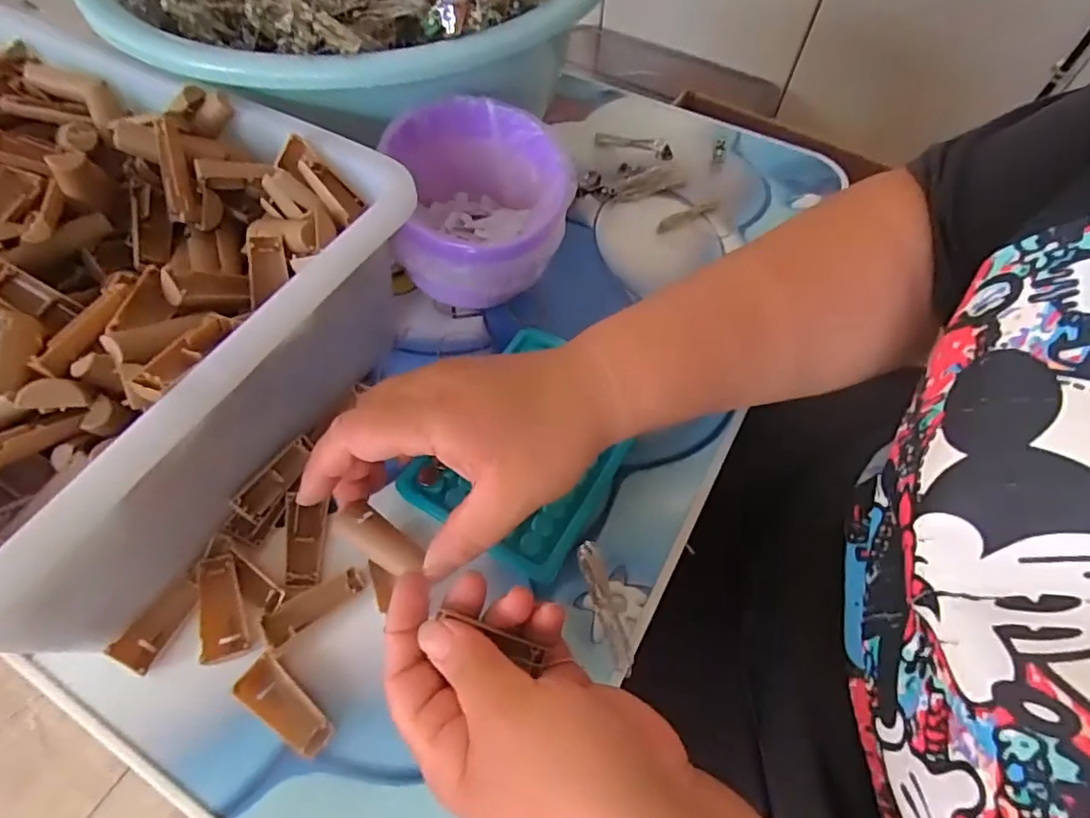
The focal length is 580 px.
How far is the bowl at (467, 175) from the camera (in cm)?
36.8
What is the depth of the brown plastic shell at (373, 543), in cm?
26.9
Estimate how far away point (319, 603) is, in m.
0.288
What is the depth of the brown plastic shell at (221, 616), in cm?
28.5
